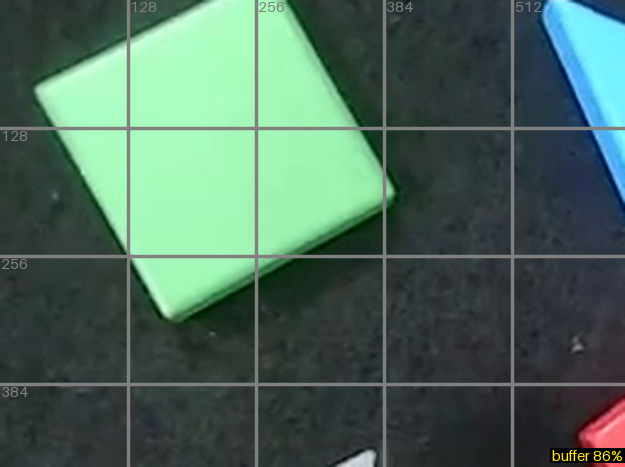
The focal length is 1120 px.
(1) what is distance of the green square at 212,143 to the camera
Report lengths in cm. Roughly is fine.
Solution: About 15 cm.
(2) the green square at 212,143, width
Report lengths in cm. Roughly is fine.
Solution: About 3 cm.
